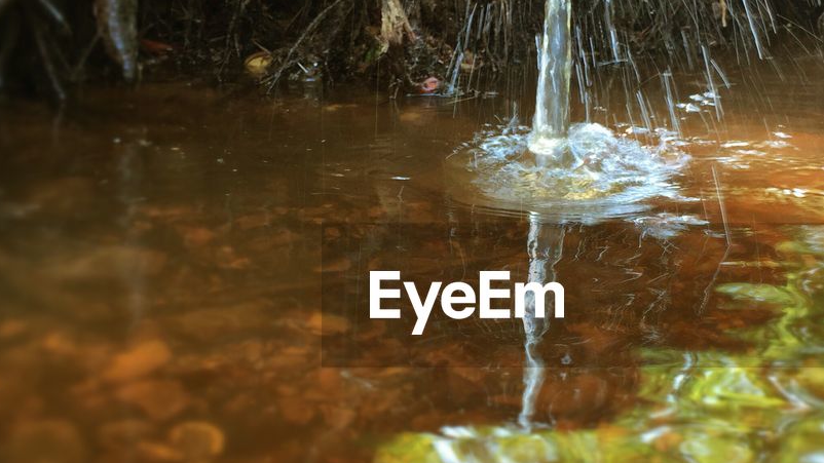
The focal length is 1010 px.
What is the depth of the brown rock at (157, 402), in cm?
36.8
